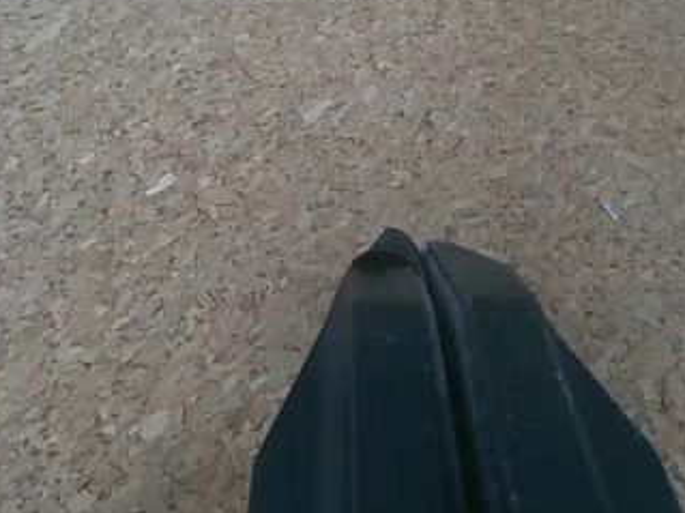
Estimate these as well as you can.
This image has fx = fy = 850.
Need to know the nearer one: the spot at (22, 378) or the spot at (310, 404).
=> spot at (310, 404)
How far apart are the spot at (138, 170) and the spot at (310, 404) in real space, point to point (centimetres)? Round it. Digits only.
=> 6
So how far away from us is the spot at (679, 511) in this picture (centimetres)? Round it. Digits only.
=> 6
Which has the larger distance to the camera, the spot at (368, 378) or the spot at (138, 170)?
=> spot at (138, 170)
Camera distance of the spot at (475, 368) (centimetres)? Round it. Digits only.
=> 7
What's the distance from my viewpoint to the spot at (426, 267) (centimetres)? Round it. Digits only.
=> 9
